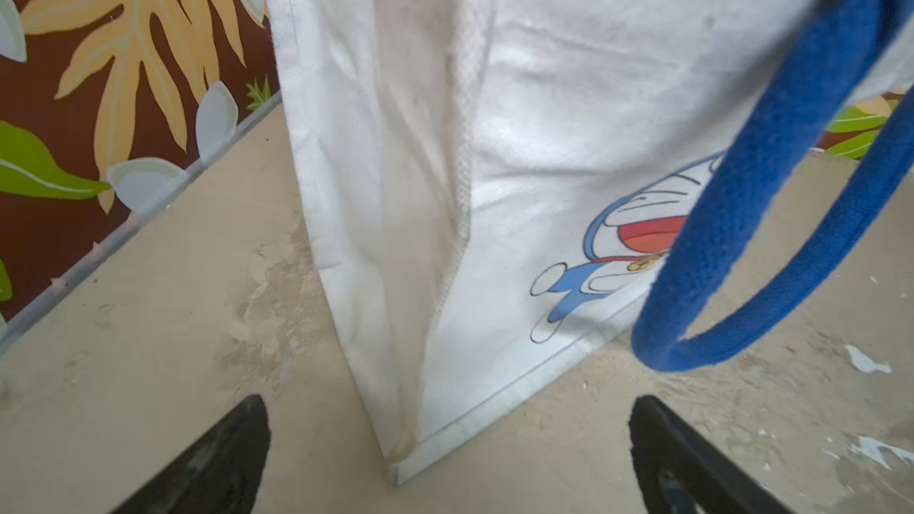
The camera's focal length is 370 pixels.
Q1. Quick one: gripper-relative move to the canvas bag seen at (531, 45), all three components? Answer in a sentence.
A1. My fingers reach the canvas bag once I move 0.015 m right, 0.083 m up and 0.013 m forward.

